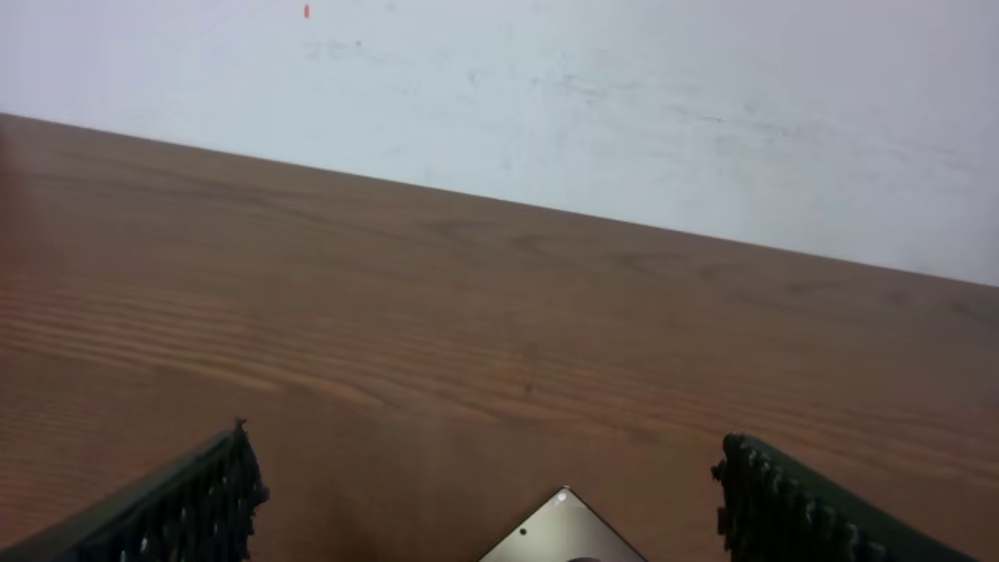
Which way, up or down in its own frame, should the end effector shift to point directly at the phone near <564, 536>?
The gripper should go down.
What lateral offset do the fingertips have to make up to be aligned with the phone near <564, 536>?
3.1 centimetres right, approximately.
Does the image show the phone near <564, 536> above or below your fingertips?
The phone near <564, 536> appears below the fingertips in the image.
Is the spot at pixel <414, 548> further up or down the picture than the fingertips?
The spot at pixel <414, 548> is further down in the picture.
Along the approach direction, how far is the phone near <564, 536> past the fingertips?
Something like 9.8 centimetres.
